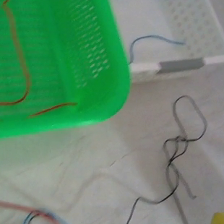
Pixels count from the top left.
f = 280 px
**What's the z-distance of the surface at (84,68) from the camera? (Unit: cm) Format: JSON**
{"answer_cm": 36.8}

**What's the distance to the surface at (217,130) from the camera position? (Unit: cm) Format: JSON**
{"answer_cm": 50.5}

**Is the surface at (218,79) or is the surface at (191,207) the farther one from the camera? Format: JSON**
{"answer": "surface at (218,79)"}

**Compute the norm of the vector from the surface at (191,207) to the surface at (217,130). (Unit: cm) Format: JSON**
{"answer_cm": 14.7}

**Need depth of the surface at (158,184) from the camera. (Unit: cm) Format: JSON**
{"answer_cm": 41.1}

